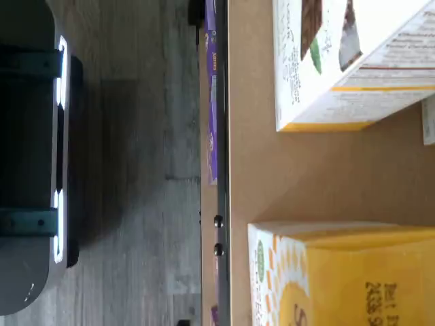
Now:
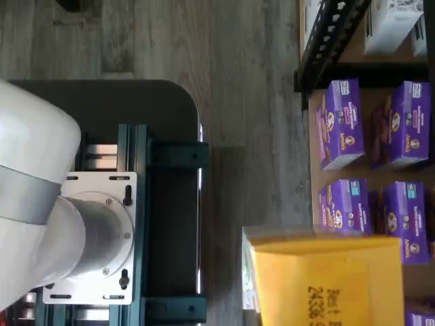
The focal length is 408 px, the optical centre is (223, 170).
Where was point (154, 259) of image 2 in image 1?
[5, 175]
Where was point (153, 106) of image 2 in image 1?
out of view
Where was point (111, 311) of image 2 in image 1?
out of view
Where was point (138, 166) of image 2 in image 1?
out of view
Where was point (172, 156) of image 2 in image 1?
[21, 64]
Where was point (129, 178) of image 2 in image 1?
out of view
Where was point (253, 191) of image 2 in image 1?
[145, 125]
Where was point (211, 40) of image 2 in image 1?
out of view
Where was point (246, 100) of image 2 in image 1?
[138, 31]
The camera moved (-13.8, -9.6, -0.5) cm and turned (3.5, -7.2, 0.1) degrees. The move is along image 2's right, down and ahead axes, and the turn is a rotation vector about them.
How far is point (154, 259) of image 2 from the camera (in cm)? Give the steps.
In image 1: (5, 175)
Lens distortion: small
Without the rotation = (5, 175) rotated by (-3.5, 7.2, -0.1) degrees = (67, 199)
Disparity in x = 67 - 154 = -87 px
Pixels from centre = 67 - 223 = -156 px
Depth = (focal length × move right - pixels from centre × move ahead) / disparity = (408 × (-13.8) - (-156) × (-0.5)) / (-87) = (-5630.4 - 78) / (-87) = -5708.4 / (-87) = 65.6 cm
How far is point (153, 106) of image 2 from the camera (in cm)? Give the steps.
In image 1: out of view, so can't triangulate
Depth by eye ≈ 69.9 cm
